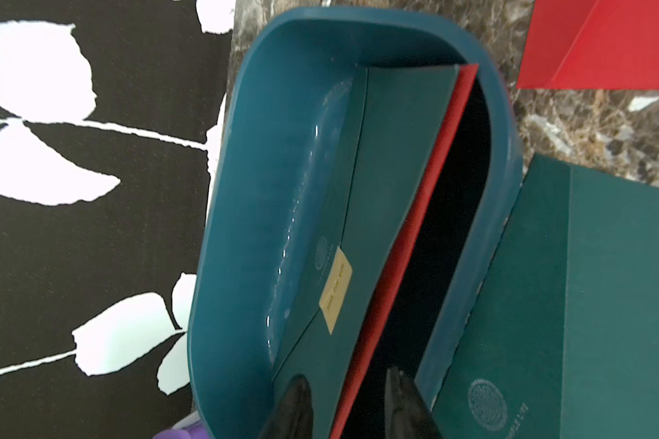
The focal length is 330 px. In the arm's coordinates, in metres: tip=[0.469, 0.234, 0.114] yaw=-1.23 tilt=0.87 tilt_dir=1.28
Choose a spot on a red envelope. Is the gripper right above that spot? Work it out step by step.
Red envelope: pixel (414, 221)
Spot straight below the gripper: (480, 309)
Gap right in the image: about 0.005 m, after correcting for the viewing angle (in raw pixels, the point is left of the landing spot)
Gap up in the image: about 0.043 m
Image right, in the arm's axes = (cos(yaw), sin(yaw)) = (cos(-1.23), sin(-1.23)) = (0.334, -0.942)
Image up, in the arm's axes = (-sin(yaw), cos(yaw)) = (0.942, 0.334)
Move = gap right * image right + gap up * image up = 0.005 * (0.334, -0.942) + 0.043 * (0.942, 0.334) = (0.042, 0.010) m
Target = tip + move = (0.469, 0.234) + (0.042, 0.010) = (0.511, 0.244) m
Length of the move = sqrt(0.042^2 + 0.010^2) = 0.043 m
Lined up (within 0.02 m)? 0.043 >= 0.02, so no
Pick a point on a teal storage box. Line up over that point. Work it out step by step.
Teal storage box: pixel (235, 202)
Spot straight below the gripper: (480, 309)
Gap right in the image: about -0.138 m
Gap up in the image: about 0.048 m
Image right, in the arm's axes = (cos(yaw), sin(yaw)) = (cos(-1.23), sin(-1.23)) = (0.334, -0.942)
Image up, in the arm's axes = (-sin(yaw), cos(yaw)) = (0.942, 0.334)
Move = gap right * image right + gap up * image up = -0.138 * (0.334, -0.942) + 0.048 * (0.942, 0.334) = (-0.001, 0.146) m
Target = tip + move = (0.469, 0.234) + (-0.001, 0.146) = (0.468, 0.380) m
Length of the move = sqrt((-0.001)^2 + 0.146^2) = 0.146 m
Lined up already (within 0.02 m)? 0.146 >= 0.02, so no
